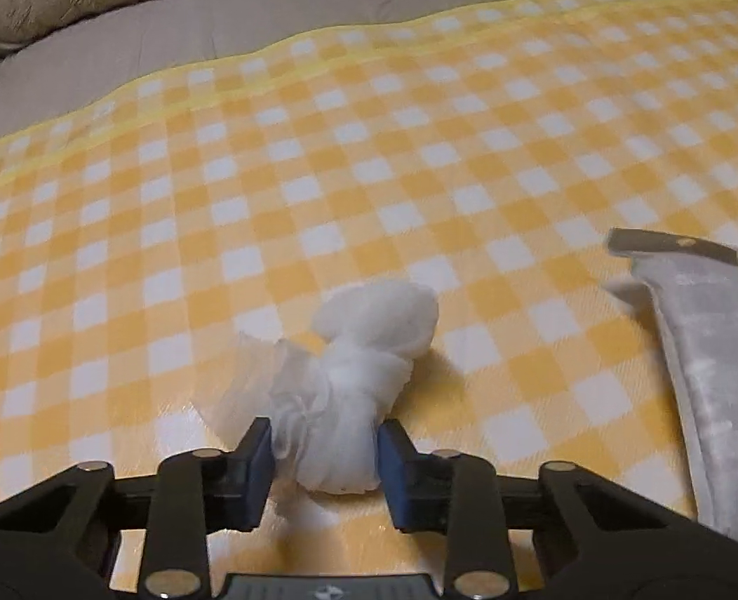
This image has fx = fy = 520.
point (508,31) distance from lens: 350 mm
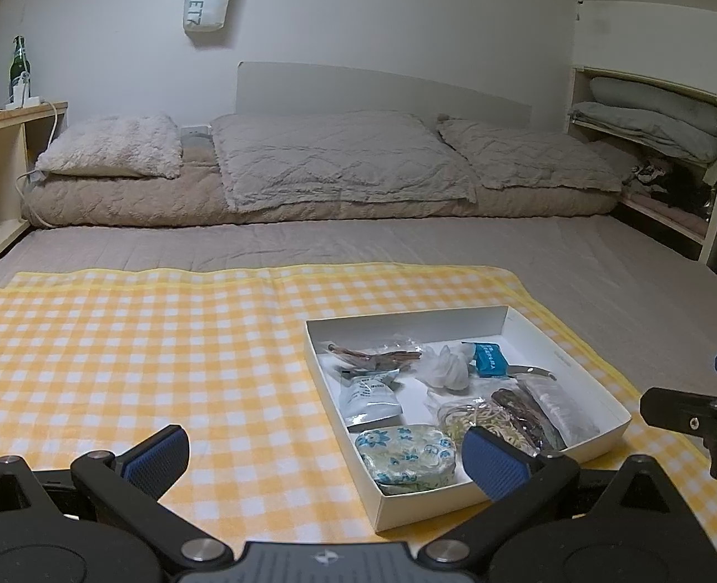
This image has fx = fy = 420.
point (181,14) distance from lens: 981 mm
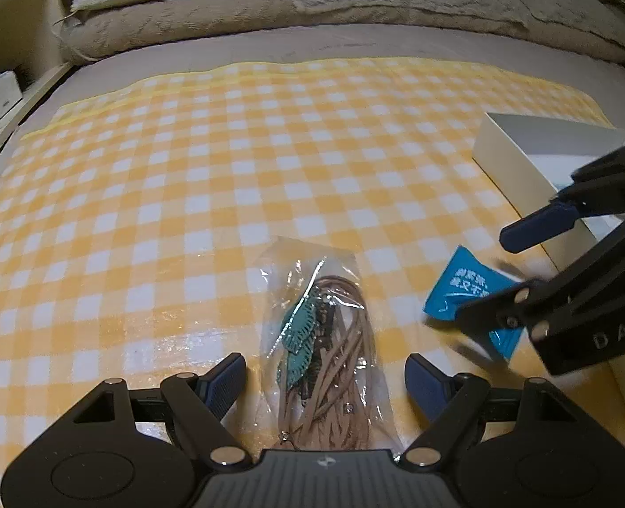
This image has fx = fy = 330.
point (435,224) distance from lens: 233 mm
